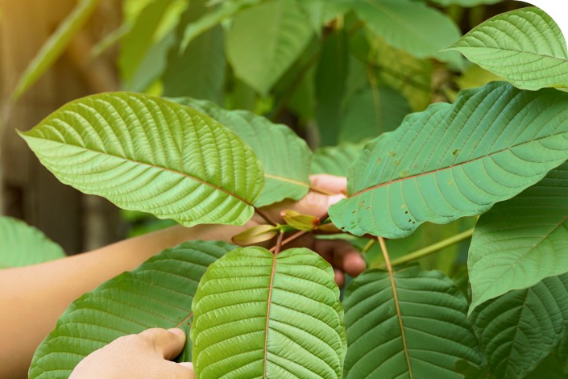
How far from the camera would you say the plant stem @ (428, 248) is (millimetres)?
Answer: The depth is 734 mm.
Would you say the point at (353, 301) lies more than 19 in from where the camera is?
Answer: yes
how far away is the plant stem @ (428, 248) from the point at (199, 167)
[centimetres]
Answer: They're about 17.4 cm apart.
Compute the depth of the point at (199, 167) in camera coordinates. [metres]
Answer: About 0.647 m.
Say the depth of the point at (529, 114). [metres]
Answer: The point at (529, 114) sits about 0.611 m away.
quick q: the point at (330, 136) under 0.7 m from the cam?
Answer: no
